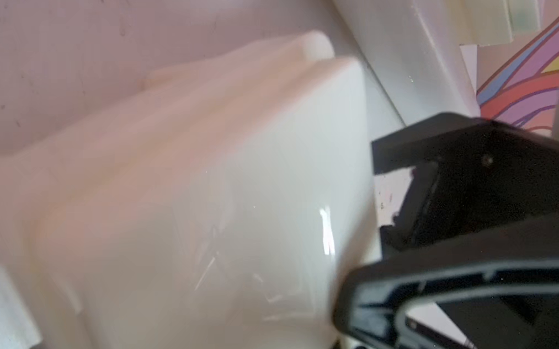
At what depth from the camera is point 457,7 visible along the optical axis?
0.975 feet

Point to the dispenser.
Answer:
[205,233]

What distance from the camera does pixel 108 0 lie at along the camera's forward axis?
11.5 cm

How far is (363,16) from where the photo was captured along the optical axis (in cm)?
24.8

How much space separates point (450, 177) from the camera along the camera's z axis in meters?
0.179

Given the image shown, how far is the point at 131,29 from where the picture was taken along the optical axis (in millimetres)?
124

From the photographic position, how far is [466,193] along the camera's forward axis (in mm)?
185

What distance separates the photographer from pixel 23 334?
10.6 cm

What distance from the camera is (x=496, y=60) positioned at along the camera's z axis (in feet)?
2.083
